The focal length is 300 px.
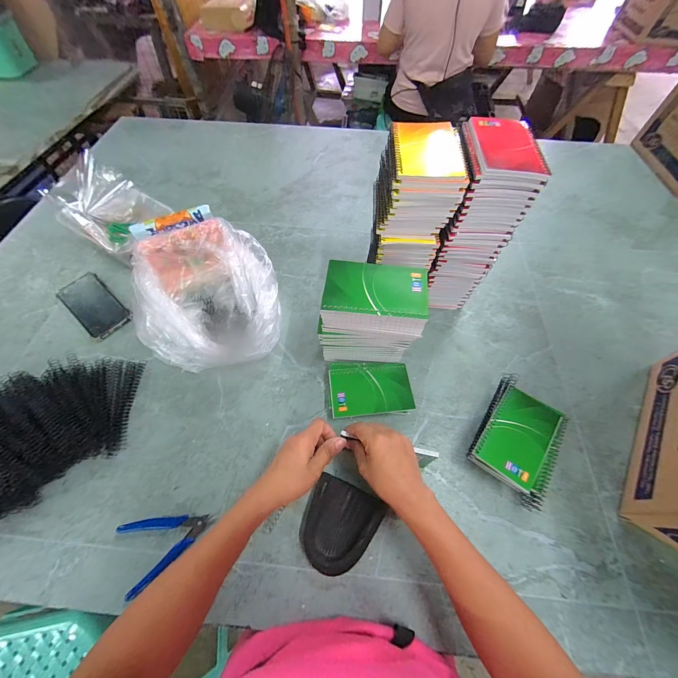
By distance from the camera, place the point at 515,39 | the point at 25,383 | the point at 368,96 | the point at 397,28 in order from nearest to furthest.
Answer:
the point at 25,383, the point at 397,28, the point at 515,39, the point at 368,96

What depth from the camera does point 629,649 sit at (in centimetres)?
36.1

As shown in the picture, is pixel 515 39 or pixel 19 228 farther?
pixel 515 39

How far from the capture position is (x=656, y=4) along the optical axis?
1460 millimetres

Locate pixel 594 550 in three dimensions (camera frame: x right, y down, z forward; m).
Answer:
(0.347, 0.286, 0.404)

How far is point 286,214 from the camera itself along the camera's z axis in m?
0.769

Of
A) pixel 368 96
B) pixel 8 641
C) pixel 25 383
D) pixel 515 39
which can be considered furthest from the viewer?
pixel 368 96

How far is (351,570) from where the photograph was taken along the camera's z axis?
0.395 metres

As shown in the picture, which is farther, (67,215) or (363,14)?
(363,14)

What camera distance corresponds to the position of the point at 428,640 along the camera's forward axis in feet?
1.184

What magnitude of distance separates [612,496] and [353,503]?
0.378 meters

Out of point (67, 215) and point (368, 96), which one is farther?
point (368, 96)

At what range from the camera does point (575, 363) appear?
0.549 m

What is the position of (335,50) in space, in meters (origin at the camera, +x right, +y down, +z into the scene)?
(-0.018, -1.512, 1.562)

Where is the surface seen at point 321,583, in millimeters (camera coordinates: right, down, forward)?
(-23, 319, 389)

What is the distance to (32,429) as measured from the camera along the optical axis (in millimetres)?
428

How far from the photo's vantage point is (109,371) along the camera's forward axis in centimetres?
52.3

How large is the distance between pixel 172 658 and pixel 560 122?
283.4 centimetres

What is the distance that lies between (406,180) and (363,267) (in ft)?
0.383

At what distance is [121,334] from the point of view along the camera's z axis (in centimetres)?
57.5

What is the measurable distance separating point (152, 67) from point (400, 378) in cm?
247.3

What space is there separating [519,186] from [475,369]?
29.5cm

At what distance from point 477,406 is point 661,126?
1096mm
